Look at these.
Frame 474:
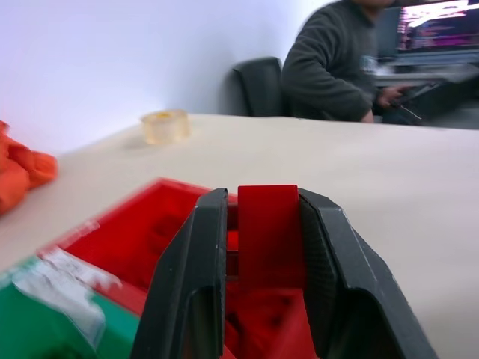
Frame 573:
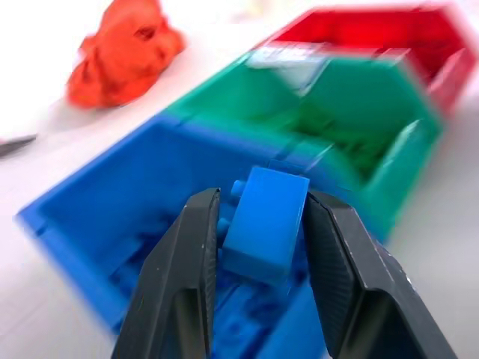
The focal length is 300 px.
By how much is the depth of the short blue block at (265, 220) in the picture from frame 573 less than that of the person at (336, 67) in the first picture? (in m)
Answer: 0.850
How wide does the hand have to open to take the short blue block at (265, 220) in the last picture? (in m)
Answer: 0.019
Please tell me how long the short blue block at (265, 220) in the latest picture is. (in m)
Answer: 0.035
